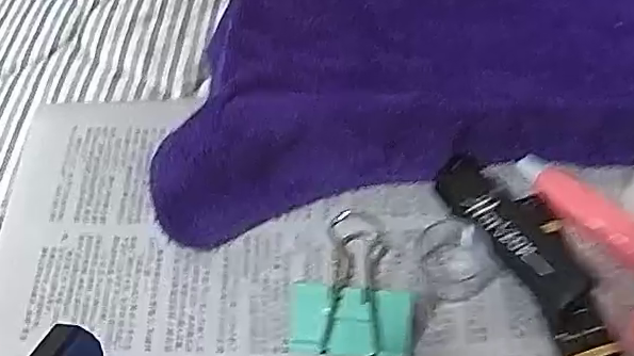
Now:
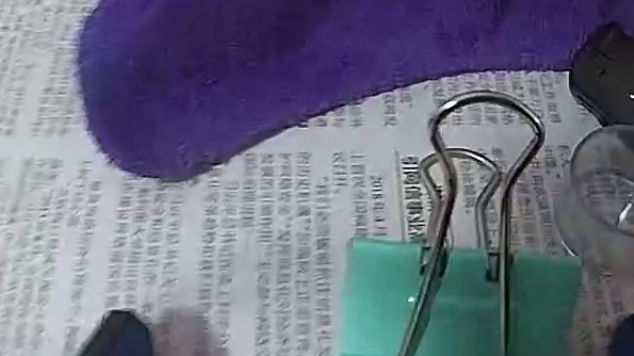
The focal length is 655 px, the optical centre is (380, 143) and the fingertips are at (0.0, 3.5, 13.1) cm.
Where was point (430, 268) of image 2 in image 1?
[333, 296]
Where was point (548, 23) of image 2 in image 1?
[421, 157]
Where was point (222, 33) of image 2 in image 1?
[228, 173]
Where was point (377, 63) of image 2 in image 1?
[318, 185]
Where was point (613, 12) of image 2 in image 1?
[461, 148]
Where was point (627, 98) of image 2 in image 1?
[459, 203]
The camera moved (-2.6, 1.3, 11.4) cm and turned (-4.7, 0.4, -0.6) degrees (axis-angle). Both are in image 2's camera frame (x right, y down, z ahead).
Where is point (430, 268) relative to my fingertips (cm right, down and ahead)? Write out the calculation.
Match in image 1: (333, 296)
Lens distortion: small
Without the rotation = (333, 296) rotated by (4.7, -0.4, 0.6) degrees = (328, 240)
Shift in x = 328 − 430 = -102 px
Pixels from centre = 328 − 380 = -52 px
Depth = (focal length × move right − pixels from centre × move ahead) ÷ shift = (655 × (-2.6) − (-52) × 11.4) ÷ (-102) = (-1703 − (-592.8)) ÷ (-102) = -1110.2 ÷ (-102) = 10.9 cm
Right of the camera = (x − centre x) × depth ÷ focal length = (430 − 380) × 10.9 ÷ 655 = 0.8 cm
Down from the camera = (y − centre y) × depth ÷ focal length = (268 − 143) × 10.9 ÷ 655 = 2.1 cm
From the fingertips = (right, down, depth) − fingertips = (0.8, 2.1, 10.9) − (0.0, 3.5, 13.1) = (0.8, -1.4, -2.2) cm
Between the fingers? no
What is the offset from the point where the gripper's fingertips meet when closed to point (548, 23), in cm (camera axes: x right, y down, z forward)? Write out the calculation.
Match in image 1: (421, 157)
Lens distortion: small
Without the rotation = (421, 157) rotated by (4.7, -0.4, 0.6) degrees = (417, 104)
Shift in x = 417 − 548 = -131 px
Pixels from centre = 417 − 380 = 37 px
Depth = (focal length × move right − pixels from centre × move ahead) ÷ shift = (655 × (-2.6) − 37 × 11.4) ÷ (-131) = (-1703 − 421.8) ÷ (-131) = -2124.8 ÷ (-131) = 16.2 cm
Right of the camera ≈ 4.3 cm
Down from the camera ≈ -3.1 cm
From the fingertips = (right, down, depth) − fingertips = (4.3, -3.1, 16.2) − (0.0, 3.5, 13.1) = (4.3, -6.6, 3.1) cm
Between the fingers? no
